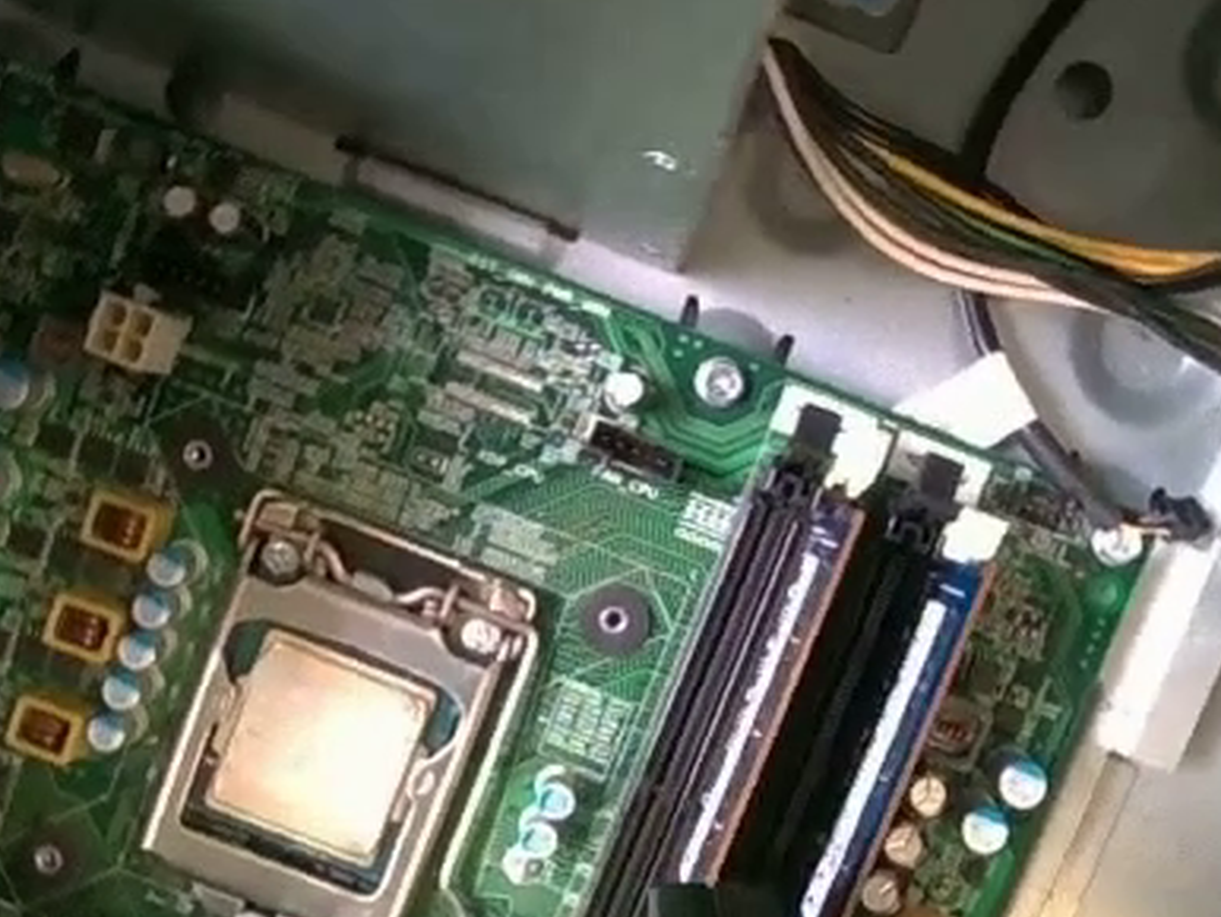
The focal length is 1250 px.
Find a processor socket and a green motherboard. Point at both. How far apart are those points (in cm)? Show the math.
Processor socket: pixel (368, 668), depth: about 20.8 cm
Green motherboard: pixel (52, 377), depth: about 20.7 cm
Offset in the image plane: about 7.2 cm
Depth offset = 20.8 - 20.7 = 0.1 cm
Distance = sqrt(offset in the image plane^2 + depth offset^2) = sqrt(7.2^2 + 0.1^2) = 7.2 cm
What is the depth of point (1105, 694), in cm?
22.2
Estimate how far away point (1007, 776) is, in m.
0.21
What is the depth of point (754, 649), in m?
0.20
